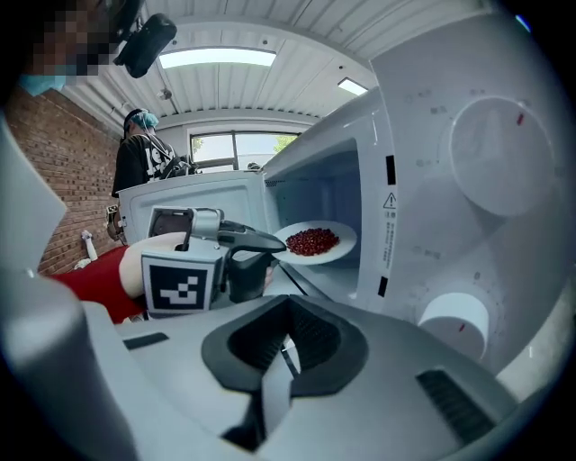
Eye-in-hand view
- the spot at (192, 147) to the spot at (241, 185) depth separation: 165 centimeters
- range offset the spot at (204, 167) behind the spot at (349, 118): 202 centimeters
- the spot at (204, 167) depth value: 212 centimeters
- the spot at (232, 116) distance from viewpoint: 183 centimeters
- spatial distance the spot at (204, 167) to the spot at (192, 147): 46 centimeters
